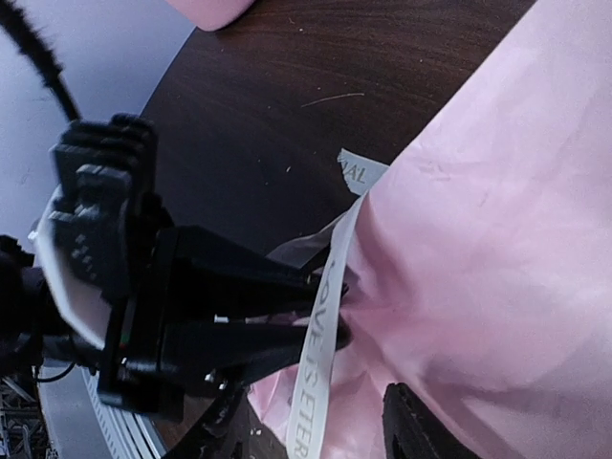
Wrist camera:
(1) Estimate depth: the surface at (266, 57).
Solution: 29.0 cm
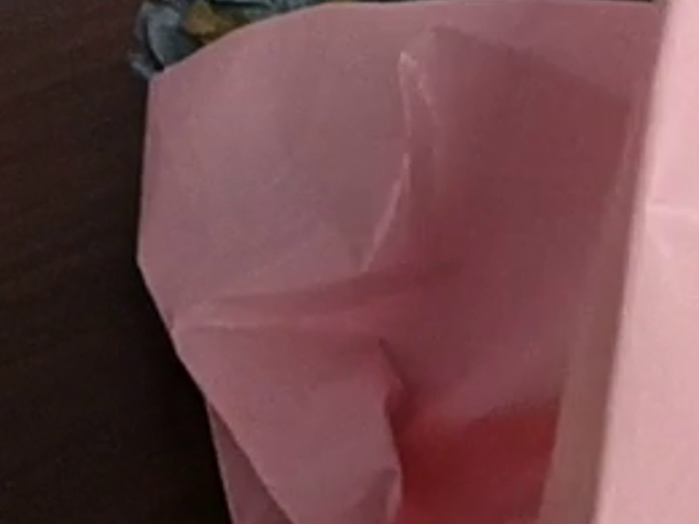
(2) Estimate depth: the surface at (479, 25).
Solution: 22.8 cm
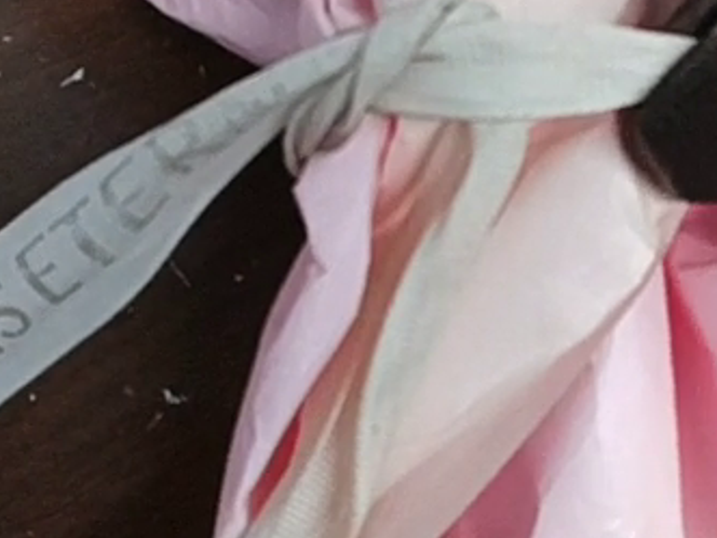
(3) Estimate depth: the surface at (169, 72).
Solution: 14.4 cm
